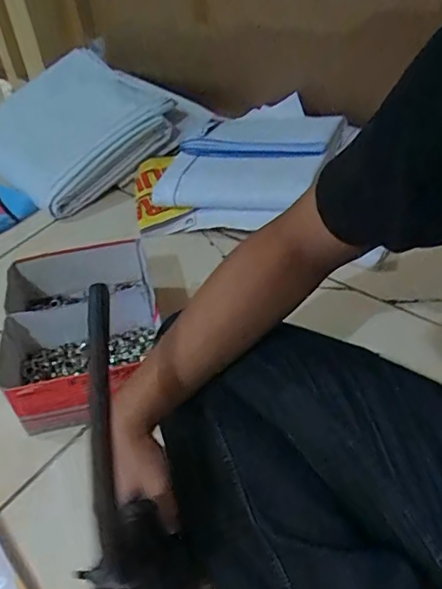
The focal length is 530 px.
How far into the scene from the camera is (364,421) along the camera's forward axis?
50.5 centimetres

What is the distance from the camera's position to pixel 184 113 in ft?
3.707

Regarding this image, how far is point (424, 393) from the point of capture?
528 mm

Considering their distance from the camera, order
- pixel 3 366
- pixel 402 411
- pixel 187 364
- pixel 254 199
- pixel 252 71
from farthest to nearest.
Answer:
pixel 252 71 > pixel 254 199 > pixel 3 366 > pixel 402 411 > pixel 187 364

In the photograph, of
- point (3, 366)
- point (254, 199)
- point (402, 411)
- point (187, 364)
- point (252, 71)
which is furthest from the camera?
point (252, 71)

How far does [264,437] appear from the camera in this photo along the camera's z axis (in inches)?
19.33

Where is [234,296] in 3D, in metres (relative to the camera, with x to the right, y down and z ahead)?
(0.011, 0.002, 0.466)

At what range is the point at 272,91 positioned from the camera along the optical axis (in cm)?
126.8

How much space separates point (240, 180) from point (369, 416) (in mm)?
571

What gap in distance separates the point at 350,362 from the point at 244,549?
0.694ft

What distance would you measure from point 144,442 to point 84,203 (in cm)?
68.2

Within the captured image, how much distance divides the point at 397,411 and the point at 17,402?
442mm

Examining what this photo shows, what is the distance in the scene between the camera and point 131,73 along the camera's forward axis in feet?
4.170

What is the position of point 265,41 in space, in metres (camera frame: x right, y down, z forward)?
(0.096, -0.545, 1.163)

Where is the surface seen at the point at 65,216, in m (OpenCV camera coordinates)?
(-0.306, -0.152, 1.025)

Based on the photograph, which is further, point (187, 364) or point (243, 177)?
point (243, 177)

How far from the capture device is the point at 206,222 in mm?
964

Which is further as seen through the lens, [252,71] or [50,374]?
[252,71]

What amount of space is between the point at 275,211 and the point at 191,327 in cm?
53.5

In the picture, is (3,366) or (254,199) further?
(254,199)

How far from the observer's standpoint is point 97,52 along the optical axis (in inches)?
52.20

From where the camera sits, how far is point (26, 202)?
1.089 meters

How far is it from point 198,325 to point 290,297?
90 millimetres
